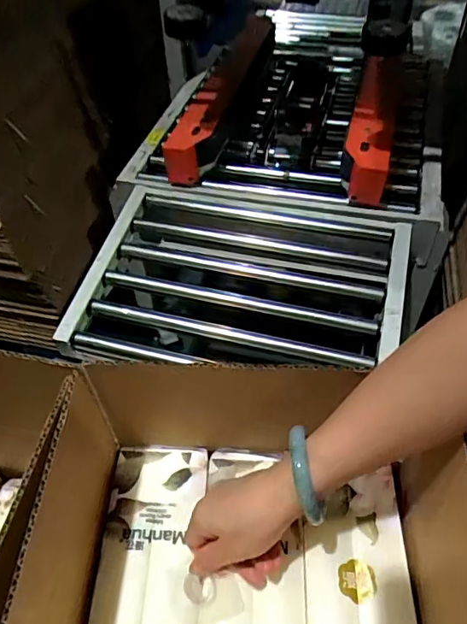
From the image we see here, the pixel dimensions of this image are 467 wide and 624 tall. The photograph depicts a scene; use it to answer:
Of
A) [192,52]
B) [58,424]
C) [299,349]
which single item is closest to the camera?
[58,424]

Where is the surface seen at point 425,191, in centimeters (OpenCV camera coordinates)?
(39.2, -24.6, 106.7)

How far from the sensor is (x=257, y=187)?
3.703ft

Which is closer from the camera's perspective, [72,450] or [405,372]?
[405,372]

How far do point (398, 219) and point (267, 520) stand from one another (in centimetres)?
81.6

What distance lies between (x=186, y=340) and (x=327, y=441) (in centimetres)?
59.1

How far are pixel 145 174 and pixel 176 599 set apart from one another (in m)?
0.925

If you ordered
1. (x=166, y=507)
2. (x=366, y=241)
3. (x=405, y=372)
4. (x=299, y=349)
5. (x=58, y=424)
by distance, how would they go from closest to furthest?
1. (x=405, y=372)
2. (x=58, y=424)
3. (x=166, y=507)
4. (x=299, y=349)
5. (x=366, y=241)

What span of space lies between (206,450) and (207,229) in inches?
24.94

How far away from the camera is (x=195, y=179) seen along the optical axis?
3.671 feet

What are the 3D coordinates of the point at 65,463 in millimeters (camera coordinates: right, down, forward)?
(-135, 121, 404)

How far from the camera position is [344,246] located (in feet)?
3.357

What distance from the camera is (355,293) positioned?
3.107 feet

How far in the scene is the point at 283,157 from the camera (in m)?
1.211

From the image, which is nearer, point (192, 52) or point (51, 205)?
point (51, 205)

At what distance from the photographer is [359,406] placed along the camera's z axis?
33.8 centimetres

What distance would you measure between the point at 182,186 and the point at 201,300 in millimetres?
307

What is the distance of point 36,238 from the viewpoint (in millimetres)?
1283

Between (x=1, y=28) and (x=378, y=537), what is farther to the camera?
(x=1, y=28)

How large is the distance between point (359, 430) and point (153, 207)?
85.8 centimetres

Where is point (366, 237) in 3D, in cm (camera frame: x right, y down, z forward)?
(26.3, -14.7, 102.6)

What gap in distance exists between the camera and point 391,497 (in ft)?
1.502

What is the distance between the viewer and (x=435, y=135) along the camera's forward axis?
1.236 meters
